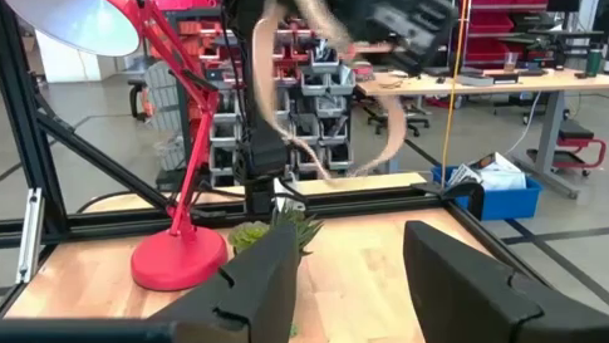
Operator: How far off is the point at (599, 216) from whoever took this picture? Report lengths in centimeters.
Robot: 245.7 cm.
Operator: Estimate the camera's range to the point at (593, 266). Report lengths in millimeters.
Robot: 1990 mm.
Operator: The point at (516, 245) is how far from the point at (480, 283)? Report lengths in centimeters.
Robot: 243.0 cm.
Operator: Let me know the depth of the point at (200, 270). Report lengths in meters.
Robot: 0.595 m.
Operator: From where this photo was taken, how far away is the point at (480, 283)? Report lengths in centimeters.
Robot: 7.0 cm.
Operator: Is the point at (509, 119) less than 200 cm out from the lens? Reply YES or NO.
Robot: NO.
